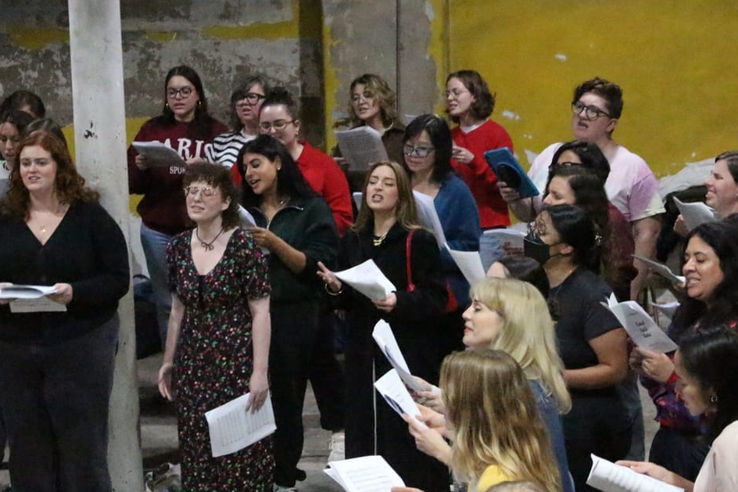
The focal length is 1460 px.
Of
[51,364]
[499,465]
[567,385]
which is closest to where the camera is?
[499,465]

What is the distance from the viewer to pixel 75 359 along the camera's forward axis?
19.4 feet

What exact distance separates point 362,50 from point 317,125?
0.71 m

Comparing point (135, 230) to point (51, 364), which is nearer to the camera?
point (51, 364)

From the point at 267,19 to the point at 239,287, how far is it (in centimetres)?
489

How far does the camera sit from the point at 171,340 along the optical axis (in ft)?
19.9

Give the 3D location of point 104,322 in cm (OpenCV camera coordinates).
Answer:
(-108, 31, 602)

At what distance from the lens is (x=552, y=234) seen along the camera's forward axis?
5.04 meters

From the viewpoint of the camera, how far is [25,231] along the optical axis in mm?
5895

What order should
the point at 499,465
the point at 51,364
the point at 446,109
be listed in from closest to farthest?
the point at 499,465 < the point at 51,364 < the point at 446,109

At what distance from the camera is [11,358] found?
19.4ft

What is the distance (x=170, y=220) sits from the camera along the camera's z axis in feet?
25.0

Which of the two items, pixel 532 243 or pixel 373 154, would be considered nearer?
pixel 532 243

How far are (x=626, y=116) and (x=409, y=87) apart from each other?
5.03 feet

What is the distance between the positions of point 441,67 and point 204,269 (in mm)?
4581

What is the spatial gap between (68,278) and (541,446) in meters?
2.62

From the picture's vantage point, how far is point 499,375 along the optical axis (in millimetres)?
3849

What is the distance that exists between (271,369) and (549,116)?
14.1ft

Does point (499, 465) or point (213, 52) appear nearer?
point (499, 465)

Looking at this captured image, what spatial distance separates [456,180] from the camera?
6527mm

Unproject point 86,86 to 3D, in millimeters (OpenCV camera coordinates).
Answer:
(-1189, -672, 6199)

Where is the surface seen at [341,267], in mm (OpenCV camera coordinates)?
(-125, 95, 6601)

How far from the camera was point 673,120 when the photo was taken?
10.1 m
